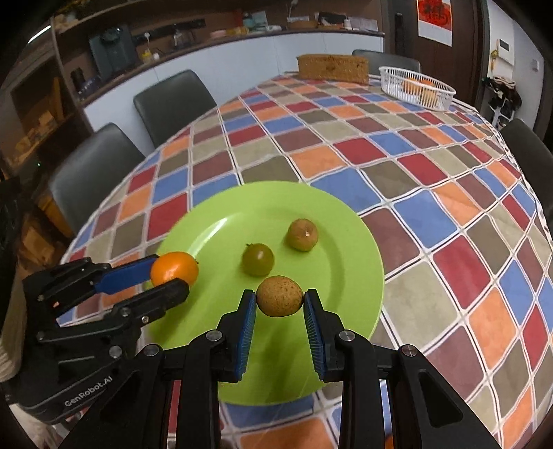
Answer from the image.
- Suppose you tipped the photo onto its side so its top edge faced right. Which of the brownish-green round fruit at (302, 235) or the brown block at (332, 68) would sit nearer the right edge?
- The brown block
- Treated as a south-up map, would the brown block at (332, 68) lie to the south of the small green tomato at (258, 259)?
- Yes
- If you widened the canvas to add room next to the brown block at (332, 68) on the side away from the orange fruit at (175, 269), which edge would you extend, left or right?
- Right
